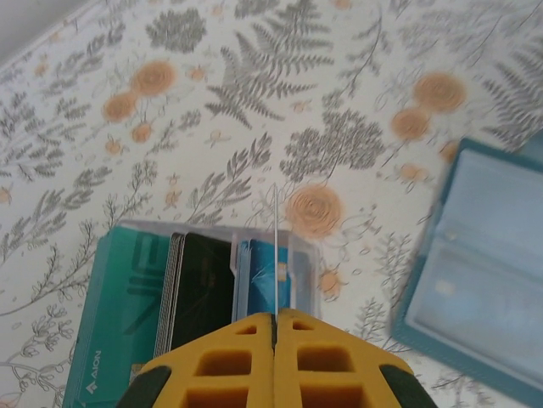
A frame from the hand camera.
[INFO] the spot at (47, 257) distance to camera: 0.256 m.
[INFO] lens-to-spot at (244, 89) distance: 0.294 m.
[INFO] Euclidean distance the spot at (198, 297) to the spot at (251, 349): 0.118 m.
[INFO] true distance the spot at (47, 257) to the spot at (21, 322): 0.048 m.
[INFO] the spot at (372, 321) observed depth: 0.220 m.
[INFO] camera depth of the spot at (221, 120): 0.285 m.
